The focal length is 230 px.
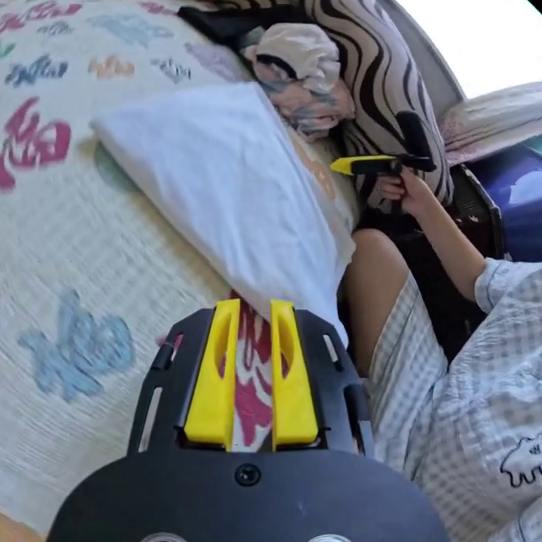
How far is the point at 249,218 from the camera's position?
0.853 ft

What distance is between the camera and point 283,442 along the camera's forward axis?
0.181 feet

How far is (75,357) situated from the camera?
0.115m

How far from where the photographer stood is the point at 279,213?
296 mm

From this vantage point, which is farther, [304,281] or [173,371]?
[304,281]

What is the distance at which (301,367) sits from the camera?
79 mm

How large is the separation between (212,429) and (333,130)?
673 mm

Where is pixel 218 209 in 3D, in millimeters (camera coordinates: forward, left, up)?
(235, 54, 67)

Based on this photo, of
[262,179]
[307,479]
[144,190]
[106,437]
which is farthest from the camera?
[262,179]

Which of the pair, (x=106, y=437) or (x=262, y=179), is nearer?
(x=106, y=437)

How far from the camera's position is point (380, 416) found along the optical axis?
347mm

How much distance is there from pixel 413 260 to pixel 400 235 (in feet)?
0.270

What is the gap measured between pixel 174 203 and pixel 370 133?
0.487m

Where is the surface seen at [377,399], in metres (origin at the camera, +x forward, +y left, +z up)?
(0.373, -0.214, -0.242)

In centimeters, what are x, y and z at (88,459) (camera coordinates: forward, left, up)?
(9.2, 13.2, -13.4)

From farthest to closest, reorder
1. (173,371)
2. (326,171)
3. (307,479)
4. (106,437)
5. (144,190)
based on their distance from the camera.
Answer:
(326,171) → (144,190) → (106,437) → (173,371) → (307,479)

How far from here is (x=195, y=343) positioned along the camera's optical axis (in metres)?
0.087

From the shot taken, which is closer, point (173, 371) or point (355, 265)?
point (173, 371)

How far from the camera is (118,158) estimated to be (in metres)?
0.165

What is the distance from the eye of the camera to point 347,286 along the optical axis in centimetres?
48.5

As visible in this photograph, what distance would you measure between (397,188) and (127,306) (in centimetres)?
48.5

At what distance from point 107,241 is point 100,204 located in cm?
3.5

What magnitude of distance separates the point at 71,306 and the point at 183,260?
103 mm
